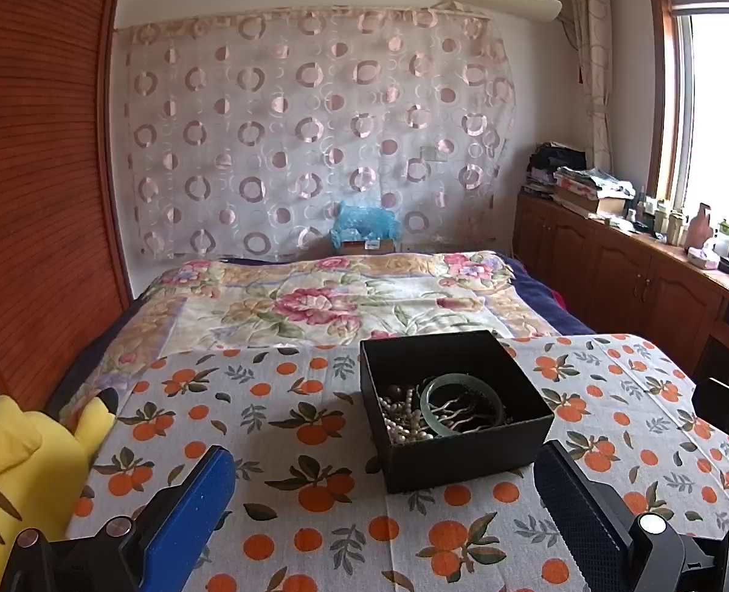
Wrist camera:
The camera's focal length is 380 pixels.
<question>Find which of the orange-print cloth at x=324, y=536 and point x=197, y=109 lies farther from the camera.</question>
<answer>point x=197, y=109</answer>
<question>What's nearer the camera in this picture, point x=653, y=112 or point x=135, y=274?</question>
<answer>point x=653, y=112</answer>
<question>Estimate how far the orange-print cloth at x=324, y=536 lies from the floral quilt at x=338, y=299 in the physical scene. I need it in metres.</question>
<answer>1.04 m</answer>
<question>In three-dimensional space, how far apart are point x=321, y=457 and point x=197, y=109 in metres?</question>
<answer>2.09 m</answer>
